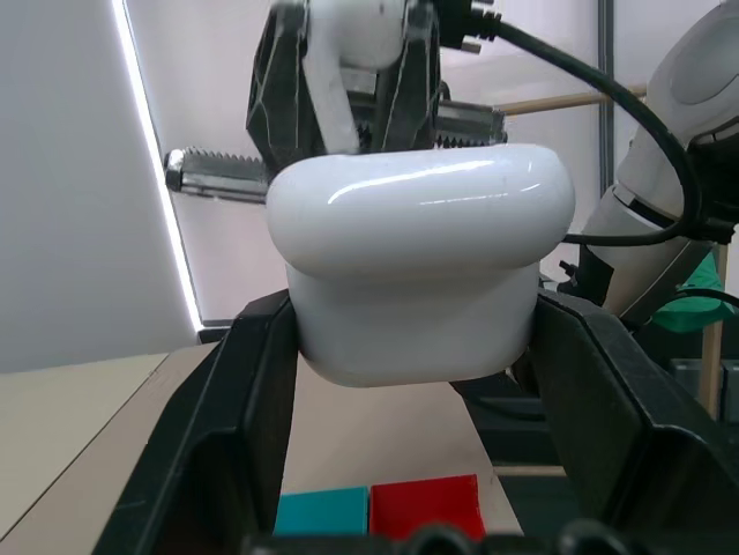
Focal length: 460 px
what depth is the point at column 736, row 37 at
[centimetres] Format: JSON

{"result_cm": 20.2}

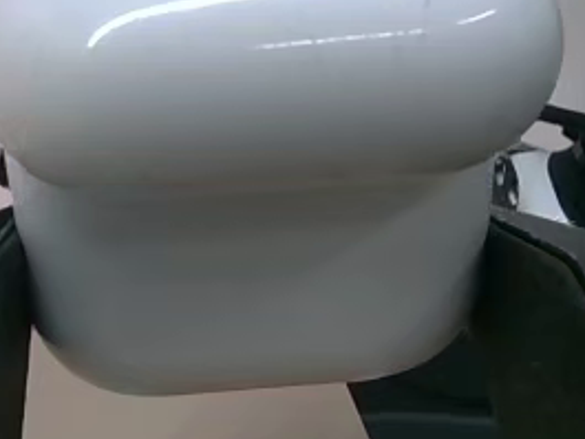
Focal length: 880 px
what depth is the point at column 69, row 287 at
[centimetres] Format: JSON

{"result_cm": 8.7}

